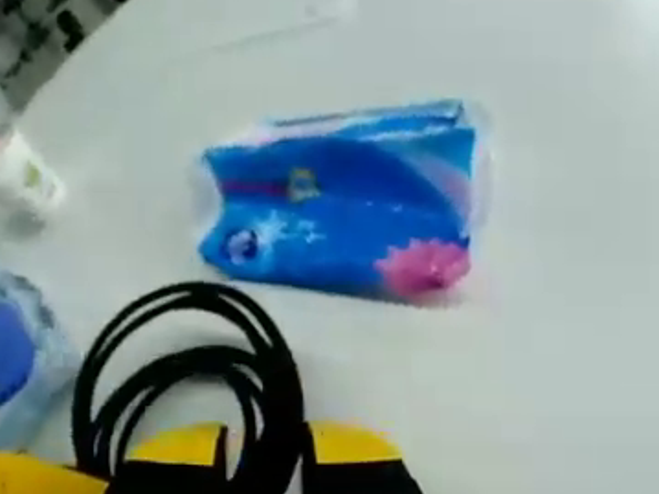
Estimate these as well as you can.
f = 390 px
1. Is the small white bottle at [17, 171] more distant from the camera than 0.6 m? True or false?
False.
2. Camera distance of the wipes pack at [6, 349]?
About 0.204 m.
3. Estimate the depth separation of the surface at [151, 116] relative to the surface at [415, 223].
About 0.158 m.
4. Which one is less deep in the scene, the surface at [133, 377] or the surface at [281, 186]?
The surface at [133, 377].
